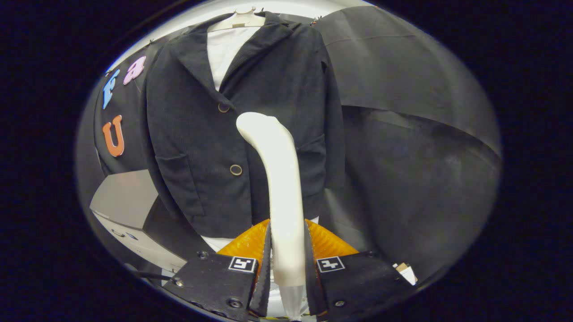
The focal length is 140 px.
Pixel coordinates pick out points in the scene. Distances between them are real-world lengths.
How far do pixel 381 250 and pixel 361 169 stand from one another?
0.547 metres

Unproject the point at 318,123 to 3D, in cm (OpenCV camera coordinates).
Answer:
(5.5, -9.1, 27.0)

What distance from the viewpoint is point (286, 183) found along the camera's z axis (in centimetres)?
12.9

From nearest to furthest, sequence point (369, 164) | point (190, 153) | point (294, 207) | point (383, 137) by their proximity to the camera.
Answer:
point (294, 207) < point (190, 153) < point (383, 137) < point (369, 164)

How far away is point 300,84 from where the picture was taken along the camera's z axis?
0.767ft

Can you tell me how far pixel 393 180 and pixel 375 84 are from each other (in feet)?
1.302

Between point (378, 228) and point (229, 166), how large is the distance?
27.21 inches

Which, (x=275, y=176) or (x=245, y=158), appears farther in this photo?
(x=245, y=158)

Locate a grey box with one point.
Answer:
[130,201]

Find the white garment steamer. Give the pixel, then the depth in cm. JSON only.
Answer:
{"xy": [280, 188], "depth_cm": 12.7}

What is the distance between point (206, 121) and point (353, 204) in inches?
28.96

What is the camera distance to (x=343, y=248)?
0.272 feet

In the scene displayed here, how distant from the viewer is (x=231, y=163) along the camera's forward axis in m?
0.241

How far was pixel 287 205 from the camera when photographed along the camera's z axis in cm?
12.0

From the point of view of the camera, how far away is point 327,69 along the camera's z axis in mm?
247

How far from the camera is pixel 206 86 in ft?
0.512

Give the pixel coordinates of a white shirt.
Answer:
(223, 49)

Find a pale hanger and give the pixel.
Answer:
(237, 18)

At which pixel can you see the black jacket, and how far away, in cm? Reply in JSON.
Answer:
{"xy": [209, 140], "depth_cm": 21.5}

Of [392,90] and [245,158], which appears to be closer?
[245,158]

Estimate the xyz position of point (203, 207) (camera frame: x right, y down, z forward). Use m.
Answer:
(-0.181, 0.105, 0.249)

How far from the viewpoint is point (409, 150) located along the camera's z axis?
1.084 ft
